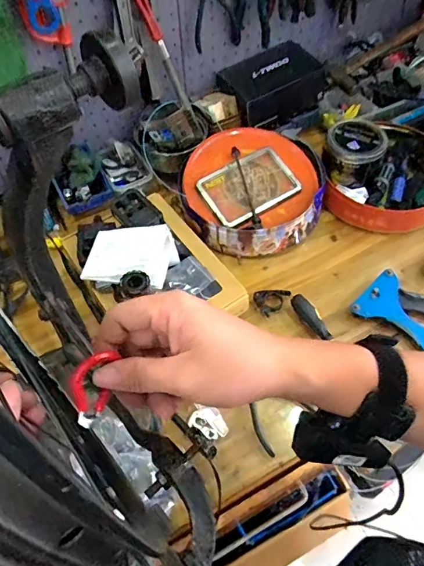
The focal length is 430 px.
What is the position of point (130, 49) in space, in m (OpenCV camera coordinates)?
(-0.157, -0.447, 0.832)

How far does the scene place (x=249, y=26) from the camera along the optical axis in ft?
3.028

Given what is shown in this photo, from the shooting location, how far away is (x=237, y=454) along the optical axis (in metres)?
0.668

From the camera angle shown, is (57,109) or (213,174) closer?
(57,109)

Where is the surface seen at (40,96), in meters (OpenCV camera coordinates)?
(-0.121, -0.131, 0.305)

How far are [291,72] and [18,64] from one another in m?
0.573

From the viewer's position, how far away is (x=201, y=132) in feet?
3.196

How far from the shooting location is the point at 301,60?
38.37 inches

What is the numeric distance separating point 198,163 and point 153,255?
0.251 meters

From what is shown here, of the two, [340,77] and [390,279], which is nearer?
[390,279]

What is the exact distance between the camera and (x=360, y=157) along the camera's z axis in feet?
2.979

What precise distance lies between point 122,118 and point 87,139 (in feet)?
0.294

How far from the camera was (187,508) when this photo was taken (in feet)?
1.016

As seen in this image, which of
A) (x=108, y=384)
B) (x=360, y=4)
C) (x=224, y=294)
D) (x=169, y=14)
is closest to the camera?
(x=108, y=384)

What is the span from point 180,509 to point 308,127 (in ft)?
3.047

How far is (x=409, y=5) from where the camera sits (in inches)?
41.49

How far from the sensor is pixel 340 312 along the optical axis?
0.822 meters

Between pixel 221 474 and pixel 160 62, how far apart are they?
77.0 centimetres

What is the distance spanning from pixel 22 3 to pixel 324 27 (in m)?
0.654

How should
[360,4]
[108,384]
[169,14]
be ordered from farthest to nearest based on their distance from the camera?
[360,4] > [169,14] > [108,384]

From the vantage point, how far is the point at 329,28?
1.008 meters

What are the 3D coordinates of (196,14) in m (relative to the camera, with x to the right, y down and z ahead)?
(-0.032, -0.546, 0.882)
